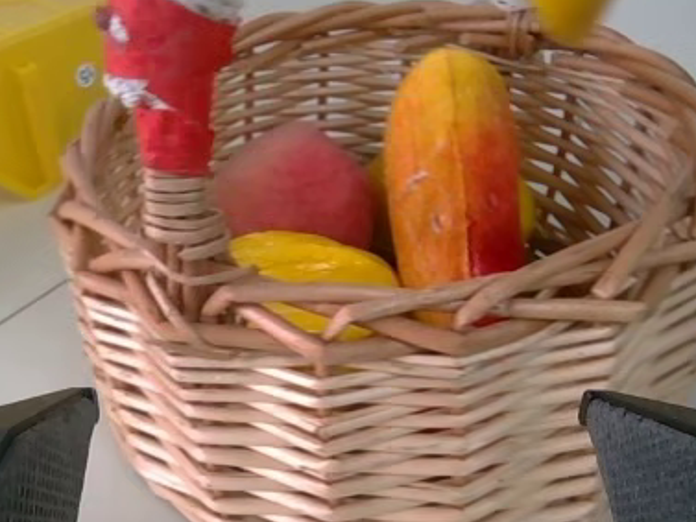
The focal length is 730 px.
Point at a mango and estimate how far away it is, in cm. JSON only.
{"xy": [451, 142], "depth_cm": 23.5}
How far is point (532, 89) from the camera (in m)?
0.268
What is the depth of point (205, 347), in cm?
16.4
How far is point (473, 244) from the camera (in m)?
0.227
